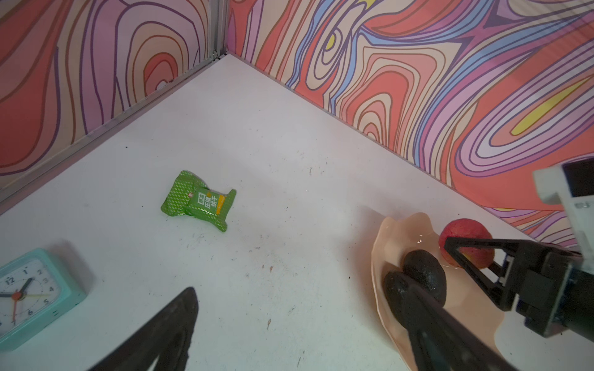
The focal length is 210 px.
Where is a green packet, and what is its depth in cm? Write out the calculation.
Position in the image: (190, 198)
Opposite edges: (170, 190), (229, 208)
Apparent size = √((229 − 170)² + (208 − 190)²) = 62 px
Actual size ≈ 8.6 cm
Depth = focal length × actual size / apparent size = 210 × 8.6 / 62 = 29.1 cm
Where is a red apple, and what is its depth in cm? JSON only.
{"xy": [467, 228], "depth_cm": 27.5}
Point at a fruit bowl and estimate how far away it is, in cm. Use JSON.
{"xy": [407, 235], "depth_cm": 38.8}
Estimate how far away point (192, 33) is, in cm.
47.5
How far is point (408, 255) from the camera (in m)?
0.366
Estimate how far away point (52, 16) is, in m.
0.247
